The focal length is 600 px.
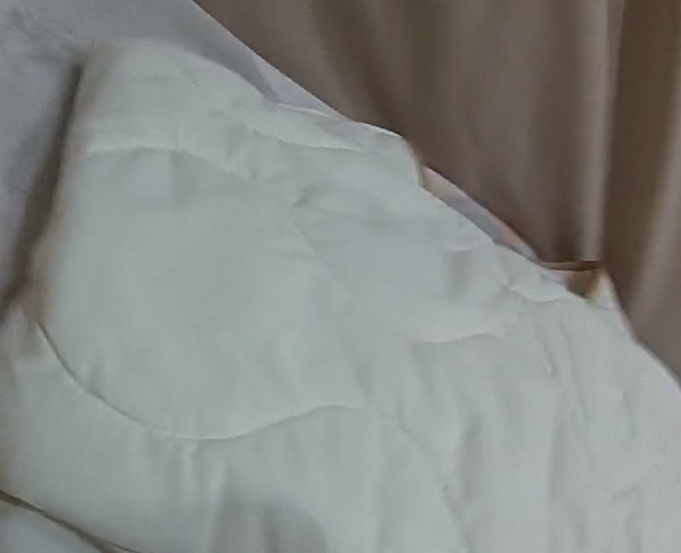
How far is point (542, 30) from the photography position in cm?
33.1

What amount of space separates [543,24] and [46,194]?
292mm

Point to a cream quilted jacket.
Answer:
(340,408)

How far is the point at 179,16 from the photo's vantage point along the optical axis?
0.334 m

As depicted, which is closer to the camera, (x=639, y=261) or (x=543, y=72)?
(x=543, y=72)

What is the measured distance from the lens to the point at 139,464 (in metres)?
0.132

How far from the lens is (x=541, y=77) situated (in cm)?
35.5

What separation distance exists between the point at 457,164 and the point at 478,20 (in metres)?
0.110

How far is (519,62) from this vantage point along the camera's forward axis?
34.9 cm

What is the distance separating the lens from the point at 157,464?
13.5 centimetres

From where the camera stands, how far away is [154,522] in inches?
5.10

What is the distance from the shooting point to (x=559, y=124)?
0.380 m

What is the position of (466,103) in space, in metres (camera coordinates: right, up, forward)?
(0.085, 0.114, 0.375)

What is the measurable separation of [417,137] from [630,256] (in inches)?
8.29

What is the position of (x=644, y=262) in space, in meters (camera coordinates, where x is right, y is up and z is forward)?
(0.262, 0.026, 0.468)

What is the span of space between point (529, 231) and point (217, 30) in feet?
0.870

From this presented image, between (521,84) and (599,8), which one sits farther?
(521,84)
